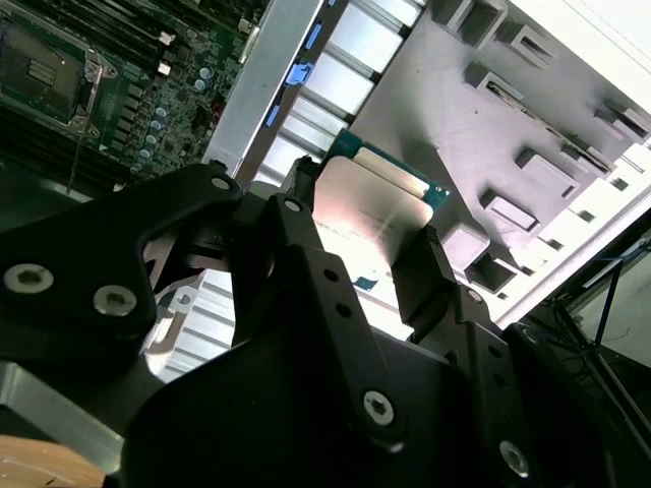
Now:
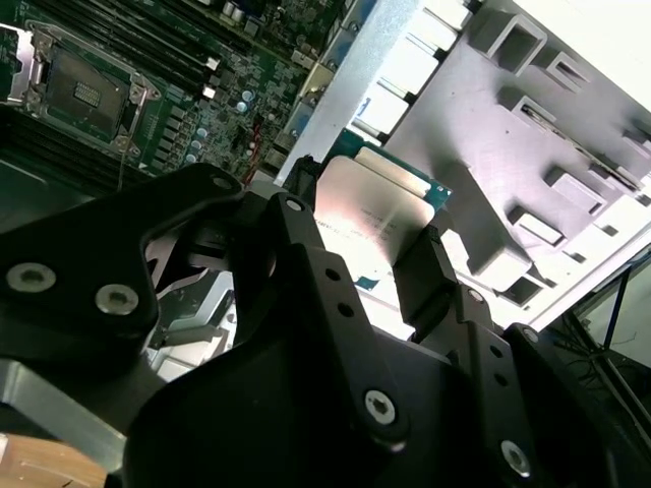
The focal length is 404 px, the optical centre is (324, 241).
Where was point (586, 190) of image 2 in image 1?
[558, 173]
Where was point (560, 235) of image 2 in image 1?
[534, 220]
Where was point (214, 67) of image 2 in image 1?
[167, 42]
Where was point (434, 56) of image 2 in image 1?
[399, 33]
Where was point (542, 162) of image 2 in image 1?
[513, 143]
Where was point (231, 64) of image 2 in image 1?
[187, 40]
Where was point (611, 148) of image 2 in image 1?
[583, 129]
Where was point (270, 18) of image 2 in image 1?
out of view
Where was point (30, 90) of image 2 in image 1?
out of view
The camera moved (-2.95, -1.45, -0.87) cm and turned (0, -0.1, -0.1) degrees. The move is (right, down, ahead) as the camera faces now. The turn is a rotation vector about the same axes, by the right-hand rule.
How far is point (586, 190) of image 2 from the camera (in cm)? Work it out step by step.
In image 1: (558, 173)
Lens distortion: small
With the camera's turn undone = (558, 173) rotated by (0, 0.1, 0.1) degrees = (559, 173)
Disparity in x = 559 - 586 = -27 px
Pixels from centre = 559 - 324 = 235 px
Depth = (focal length × move right - pixels from centre × move ahead) / disparity = (404 × (-2.95) - 235 × (-0.87)) / (-27) = (-1191.8 - (-204.45)) / (-27) = -987.35 / (-27) = 36.6 cm
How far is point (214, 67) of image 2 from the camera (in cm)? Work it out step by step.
In image 1: (167, 42)
Lens distortion: small
With the camera's turn undone = (167, 42) rotated by (0, 0.1, 0.1) degrees = (168, 42)
Disparity in x = 168 - 214 = -46 px
Pixels from centre = 168 - 324 = -156 px
Depth = (focal length × move right - pixels from centre × move ahead) / disparity = (404 × (-2.95) - (-156) × (-0.87)) / (-46) = (-1191.8 - 135.72) / (-46) = -1327.52 / (-46) = 28.9 cm
